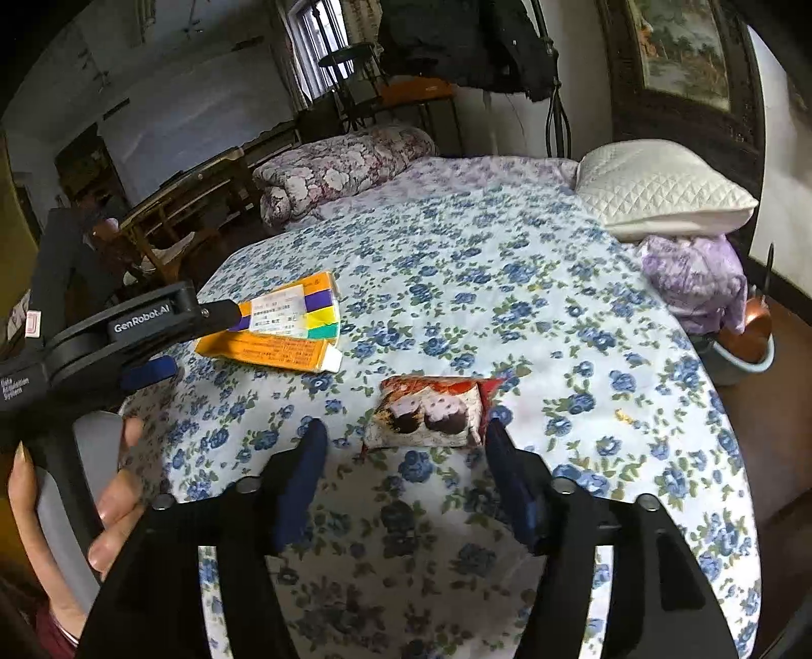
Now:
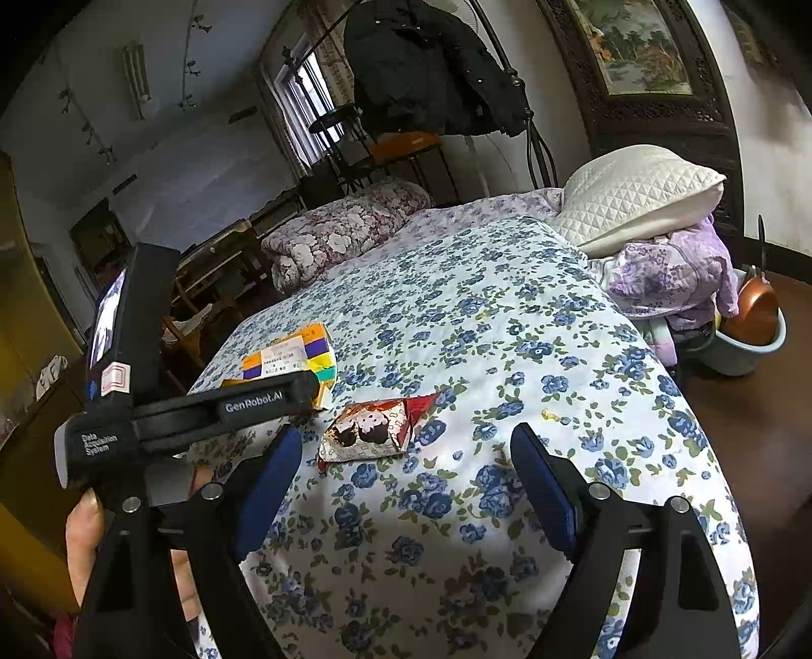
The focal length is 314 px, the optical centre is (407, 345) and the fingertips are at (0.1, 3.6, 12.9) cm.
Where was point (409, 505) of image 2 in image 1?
[477, 507]
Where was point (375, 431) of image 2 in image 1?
[449, 421]
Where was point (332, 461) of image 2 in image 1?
[375, 446]
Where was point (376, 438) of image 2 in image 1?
[447, 428]
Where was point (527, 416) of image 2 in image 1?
[601, 414]
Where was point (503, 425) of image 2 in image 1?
[578, 421]
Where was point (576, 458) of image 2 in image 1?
[646, 465]
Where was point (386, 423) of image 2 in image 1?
[464, 411]
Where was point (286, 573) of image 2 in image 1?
[320, 583]
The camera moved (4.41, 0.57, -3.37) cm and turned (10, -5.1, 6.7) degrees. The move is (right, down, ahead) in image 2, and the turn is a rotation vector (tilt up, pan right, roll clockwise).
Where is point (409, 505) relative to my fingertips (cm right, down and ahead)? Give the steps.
Match in image 1: (477, 507)
Lens distortion: too large to triangulate
Estimated depth ≈ 12.8 cm
Right of the camera ≈ 0.1 cm
Down from the camera ≈ 7.2 cm
Offset = (right, down, depth) - fingertips = (0.1, 7.2, 12.8) - (0.1, 3.6, 12.9) = (0.0, 3.6, -0.1) cm
Between the fingers? no
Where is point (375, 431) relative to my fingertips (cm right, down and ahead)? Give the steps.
Match in image 1: (449, 421)
Lens distortion: small
With the camera's turn undone = (449, 421) rotated by (-10, 5.1, -6.7) degrees = (494, 476)
Parallax in x = 494 - 375 = 119 px
Pixels from centre = 494 - 407 = 87 px
Depth = (focal length × move right - pixels from centre × move ahead) / parallax = (314 × 4.41 - 87 × (-3.37)) / 119 = (1384.74 - (-293.19)) / 119 = 1677.93 / 119 = 14.1 cm
Right of the camera ≈ -1.5 cm
Down from the camera ≈ 4.0 cm
Offset = (right, down, depth) - fingertips = (-1.5, 4.0, 14.1) - (0.1, 3.6, 12.9) = (-1.6, 0.4, 1.2) cm
Between the fingers? maybe
